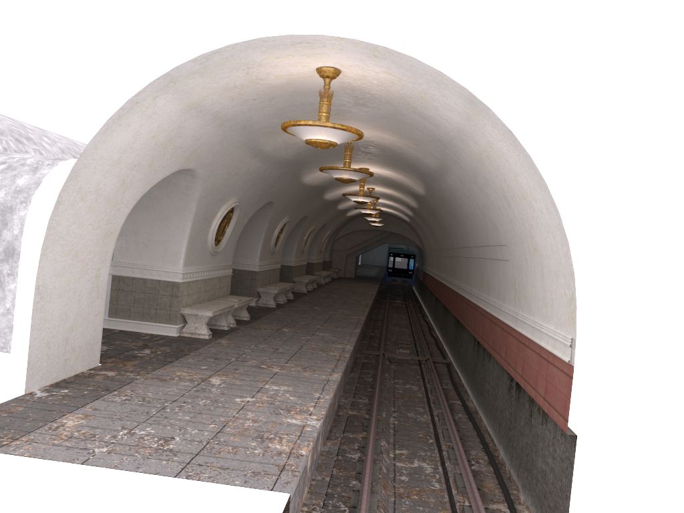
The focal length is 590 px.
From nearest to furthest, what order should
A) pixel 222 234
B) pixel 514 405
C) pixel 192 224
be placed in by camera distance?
pixel 514 405 < pixel 192 224 < pixel 222 234

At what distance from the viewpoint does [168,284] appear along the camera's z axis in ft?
34.8

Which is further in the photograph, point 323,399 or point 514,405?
point 514,405

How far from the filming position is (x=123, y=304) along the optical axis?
10699 mm

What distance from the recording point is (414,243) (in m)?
37.1

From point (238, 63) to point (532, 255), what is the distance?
4212 millimetres

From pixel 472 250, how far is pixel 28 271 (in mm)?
8659

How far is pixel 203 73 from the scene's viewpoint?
6555 millimetres

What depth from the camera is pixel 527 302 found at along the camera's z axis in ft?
26.0

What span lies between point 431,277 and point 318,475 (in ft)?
68.5

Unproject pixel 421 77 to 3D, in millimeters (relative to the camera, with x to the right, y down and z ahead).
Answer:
(864, -1934, 6413)

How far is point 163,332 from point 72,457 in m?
5.98

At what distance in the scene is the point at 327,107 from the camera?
712 centimetres

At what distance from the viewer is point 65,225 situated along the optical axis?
21.6ft

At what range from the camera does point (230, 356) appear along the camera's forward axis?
9.35 meters

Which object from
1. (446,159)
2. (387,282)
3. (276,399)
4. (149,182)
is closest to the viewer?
(276,399)

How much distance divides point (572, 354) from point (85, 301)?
5.69 m

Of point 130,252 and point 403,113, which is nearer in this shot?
point 403,113

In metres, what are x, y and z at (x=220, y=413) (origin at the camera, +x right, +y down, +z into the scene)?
(-1.30, 1.67, 6.33)

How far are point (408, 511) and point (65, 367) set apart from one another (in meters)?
4.42

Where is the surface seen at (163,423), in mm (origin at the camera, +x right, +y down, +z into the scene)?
(-1749, 1638, 5797)

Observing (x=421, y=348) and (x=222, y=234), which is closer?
(x=222, y=234)

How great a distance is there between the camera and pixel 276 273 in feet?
63.3
